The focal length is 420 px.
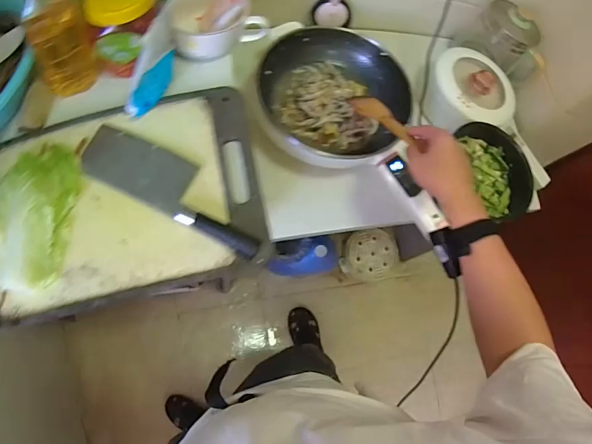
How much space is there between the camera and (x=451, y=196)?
0.498 meters

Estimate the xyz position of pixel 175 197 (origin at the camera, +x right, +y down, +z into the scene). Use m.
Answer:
(-0.165, -0.038, 0.552)

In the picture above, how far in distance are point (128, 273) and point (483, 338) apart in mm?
449

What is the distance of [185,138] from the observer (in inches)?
22.71

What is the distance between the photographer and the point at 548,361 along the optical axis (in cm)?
34.5

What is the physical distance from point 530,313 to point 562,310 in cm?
76.1

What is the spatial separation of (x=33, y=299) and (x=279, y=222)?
0.494 metres

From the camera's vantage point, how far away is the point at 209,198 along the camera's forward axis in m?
0.555

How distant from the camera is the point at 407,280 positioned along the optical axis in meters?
1.442

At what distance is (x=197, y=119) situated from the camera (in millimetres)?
588

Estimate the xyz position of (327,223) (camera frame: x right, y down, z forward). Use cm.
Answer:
(6.0, 0.2, 81.1)

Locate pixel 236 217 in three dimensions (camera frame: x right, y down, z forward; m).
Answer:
(-0.081, -0.007, 0.560)

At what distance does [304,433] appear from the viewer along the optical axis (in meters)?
0.322

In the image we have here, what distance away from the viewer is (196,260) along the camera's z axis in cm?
52.7

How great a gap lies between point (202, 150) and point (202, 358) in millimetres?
917

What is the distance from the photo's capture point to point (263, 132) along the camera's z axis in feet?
2.275
